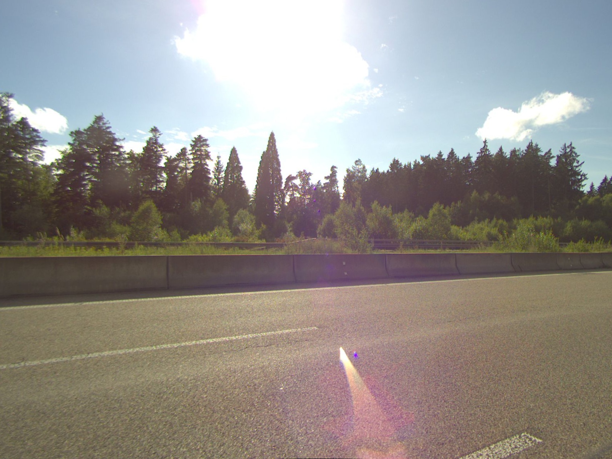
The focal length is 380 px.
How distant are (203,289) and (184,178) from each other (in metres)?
73.4

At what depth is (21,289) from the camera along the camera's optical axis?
8147 mm

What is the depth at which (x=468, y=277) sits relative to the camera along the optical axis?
12.6 m

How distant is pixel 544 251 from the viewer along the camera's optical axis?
1741 centimetres

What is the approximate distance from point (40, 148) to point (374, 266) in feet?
244

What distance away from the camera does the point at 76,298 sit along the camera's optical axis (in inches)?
310

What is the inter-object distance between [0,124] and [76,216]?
55.1ft

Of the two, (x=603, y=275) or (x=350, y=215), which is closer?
(x=603, y=275)

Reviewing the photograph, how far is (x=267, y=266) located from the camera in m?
10.9

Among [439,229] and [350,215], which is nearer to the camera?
[350,215]

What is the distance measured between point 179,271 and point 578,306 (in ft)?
30.4

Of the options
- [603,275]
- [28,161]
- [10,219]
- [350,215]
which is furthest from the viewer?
[28,161]

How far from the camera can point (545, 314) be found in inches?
273

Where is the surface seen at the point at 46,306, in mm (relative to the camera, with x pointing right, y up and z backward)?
(-4706, -1348, -7080)

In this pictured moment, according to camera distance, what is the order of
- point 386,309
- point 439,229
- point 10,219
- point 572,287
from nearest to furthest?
point 386,309
point 572,287
point 439,229
point 10,219

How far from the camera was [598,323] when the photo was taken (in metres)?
6.25

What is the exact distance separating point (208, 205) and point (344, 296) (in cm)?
6403

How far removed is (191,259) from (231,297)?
2.27m

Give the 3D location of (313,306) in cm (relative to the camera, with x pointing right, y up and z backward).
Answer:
(16, -147, -751)

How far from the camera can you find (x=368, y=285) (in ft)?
34.4

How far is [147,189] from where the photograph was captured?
236 ft

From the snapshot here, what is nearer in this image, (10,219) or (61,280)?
(61,280)

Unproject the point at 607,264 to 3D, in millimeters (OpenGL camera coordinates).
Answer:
(16479, -1811, -19817)
